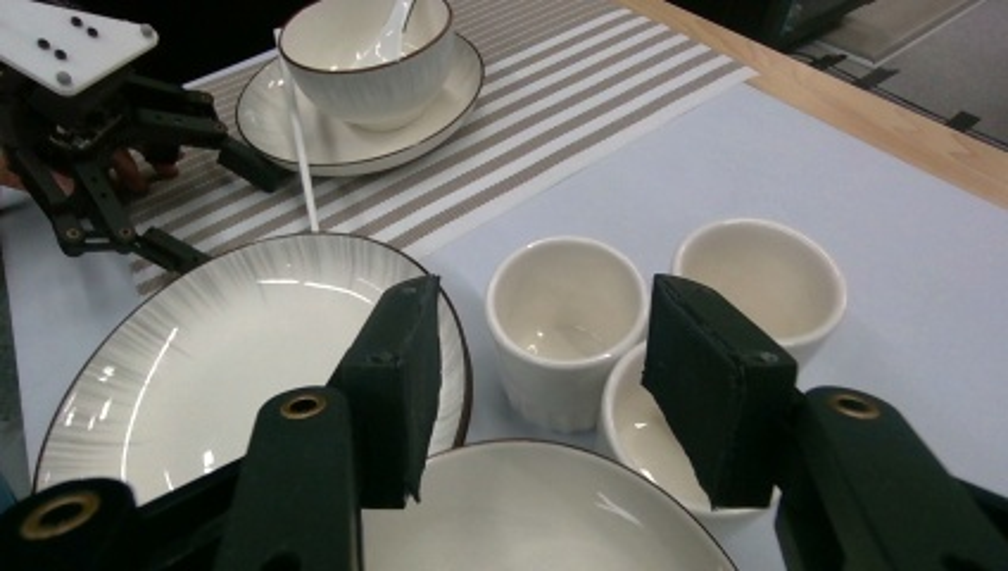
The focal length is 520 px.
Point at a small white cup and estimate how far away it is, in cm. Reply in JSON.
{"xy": [569, 289], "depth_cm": 23.4}
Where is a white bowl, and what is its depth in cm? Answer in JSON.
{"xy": [376, 96], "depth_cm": 32.0}
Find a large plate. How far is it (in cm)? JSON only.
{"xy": [243, 334], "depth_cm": 26.9}
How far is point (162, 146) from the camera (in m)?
0.330
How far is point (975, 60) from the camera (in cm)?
149.0
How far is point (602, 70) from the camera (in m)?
0.413
